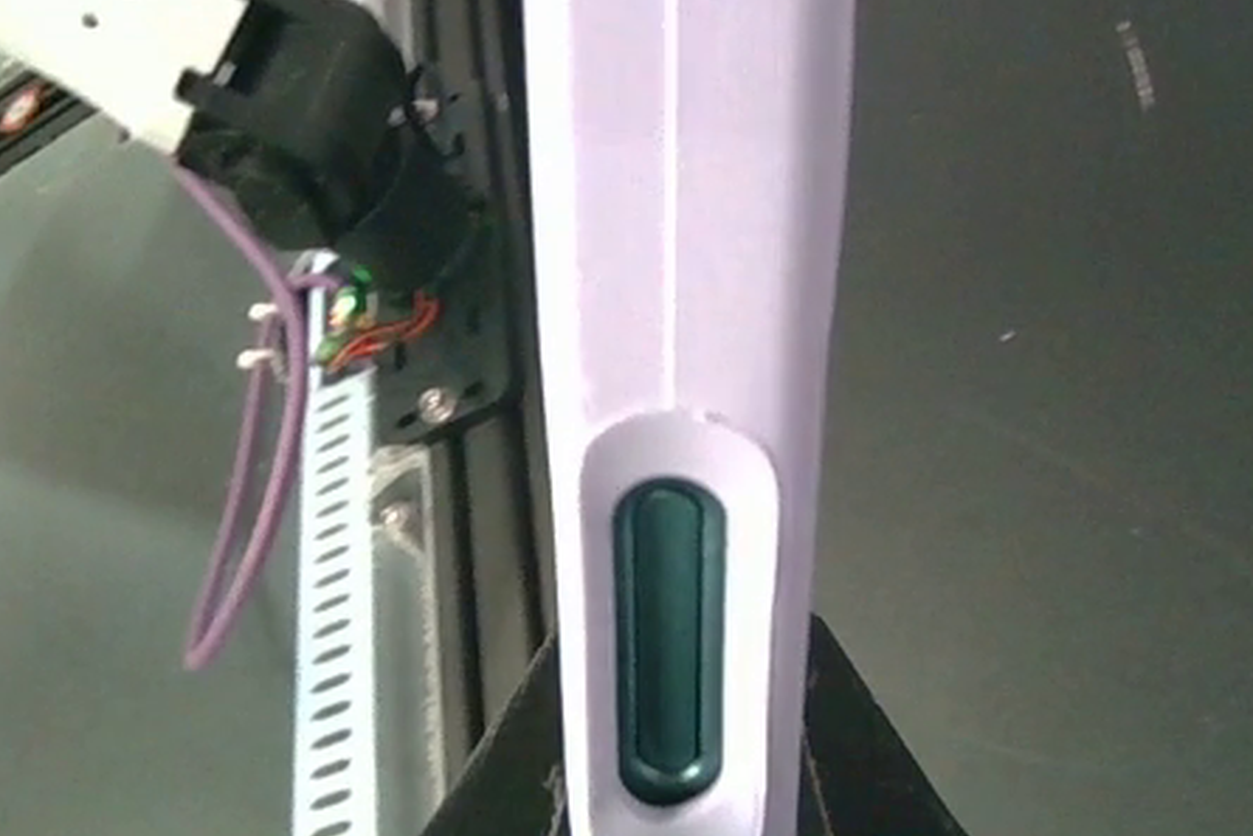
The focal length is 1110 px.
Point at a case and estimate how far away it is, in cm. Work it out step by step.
Location: (677, 175)
Edge pixels: (542, 287), (834, 287)
Apparent size = 834 - 542 = 292 px
Physical size: about 1.4 cm
Depth = focal length * physical size / apparent size = 1110 * 1.4 / 292 = 5.3 cm
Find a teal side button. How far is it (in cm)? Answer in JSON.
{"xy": [665, 643], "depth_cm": 5.8}
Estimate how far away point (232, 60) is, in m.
0.407
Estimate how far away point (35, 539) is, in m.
0.583
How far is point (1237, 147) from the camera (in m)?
0.364
